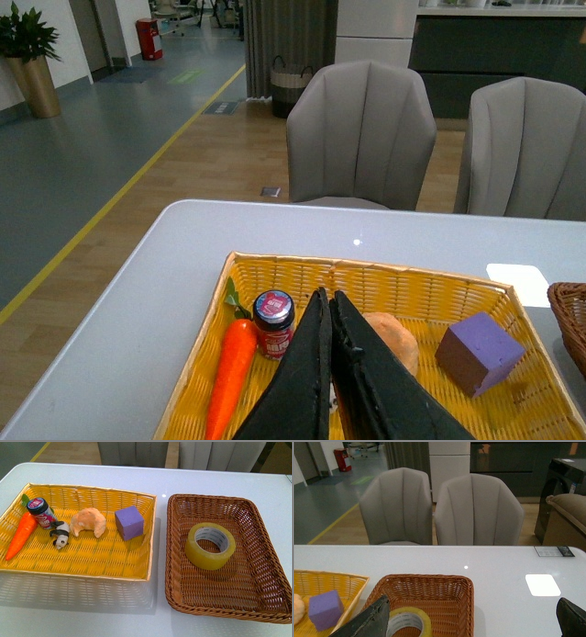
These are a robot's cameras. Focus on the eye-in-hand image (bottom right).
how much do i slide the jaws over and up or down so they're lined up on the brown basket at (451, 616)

left 0.021 meters, then down 0.299 meters

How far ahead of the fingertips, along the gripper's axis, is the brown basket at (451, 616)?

roughly 0.276 meters

